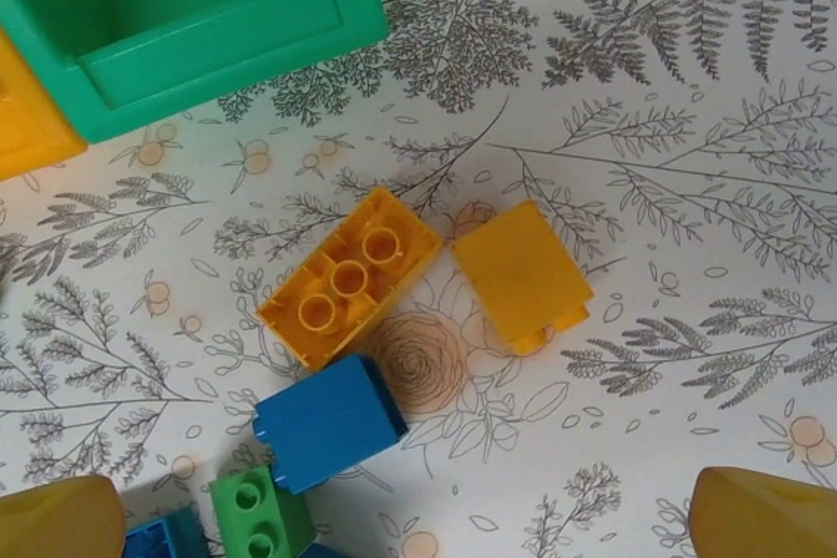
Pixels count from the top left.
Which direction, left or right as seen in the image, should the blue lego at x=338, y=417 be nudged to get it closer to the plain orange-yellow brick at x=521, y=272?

right

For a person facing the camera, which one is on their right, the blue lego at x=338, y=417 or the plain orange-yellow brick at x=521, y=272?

the blue lego

